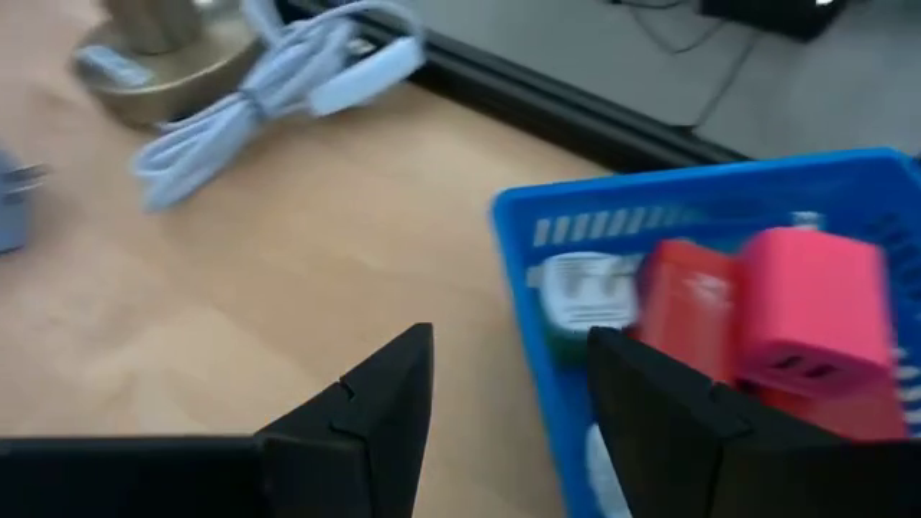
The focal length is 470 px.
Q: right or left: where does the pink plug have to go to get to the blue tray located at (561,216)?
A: left
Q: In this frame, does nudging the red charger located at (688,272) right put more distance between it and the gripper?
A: yes
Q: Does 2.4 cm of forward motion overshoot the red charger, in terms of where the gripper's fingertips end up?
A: no
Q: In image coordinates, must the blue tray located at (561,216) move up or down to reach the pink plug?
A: down
